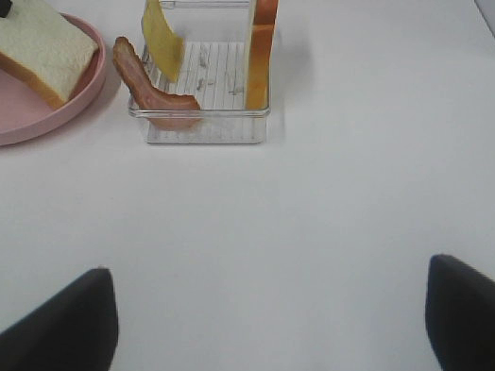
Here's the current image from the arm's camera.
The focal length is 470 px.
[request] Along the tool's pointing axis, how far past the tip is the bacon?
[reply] 34.9cm
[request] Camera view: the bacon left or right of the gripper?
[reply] left
